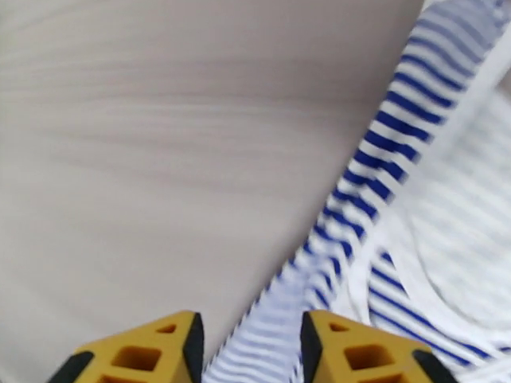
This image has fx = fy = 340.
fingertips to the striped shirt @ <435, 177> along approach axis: 60 mm.
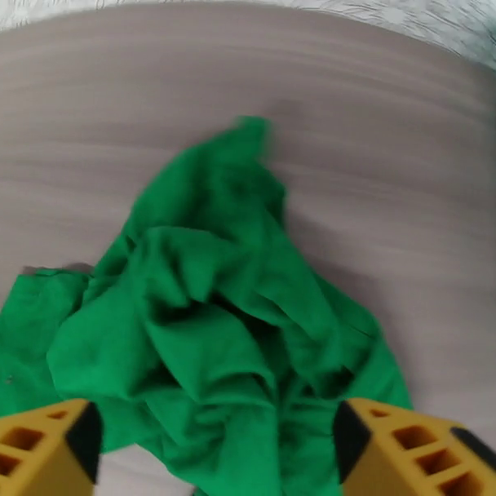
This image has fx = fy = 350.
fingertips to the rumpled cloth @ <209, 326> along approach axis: 106 mm.
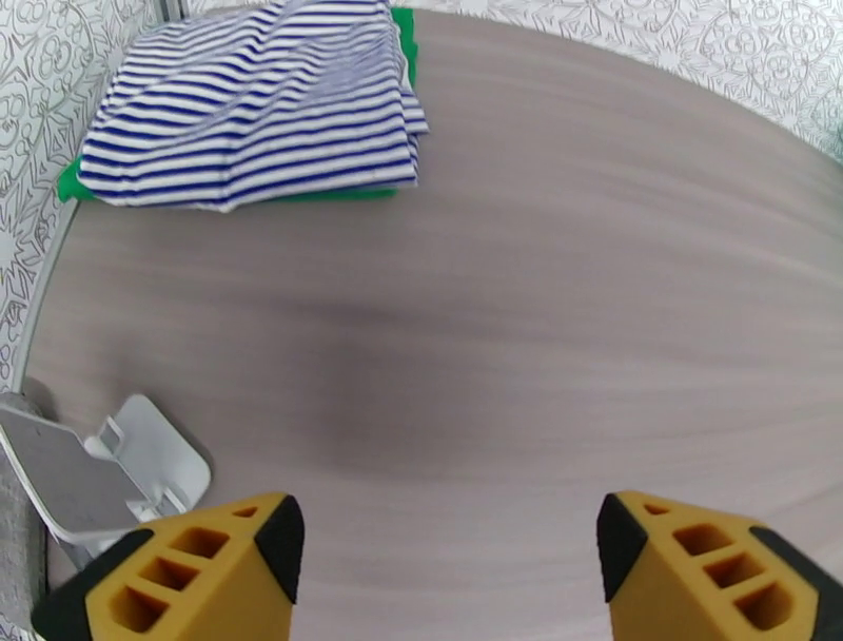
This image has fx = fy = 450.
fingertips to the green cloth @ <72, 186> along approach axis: 180 mm.
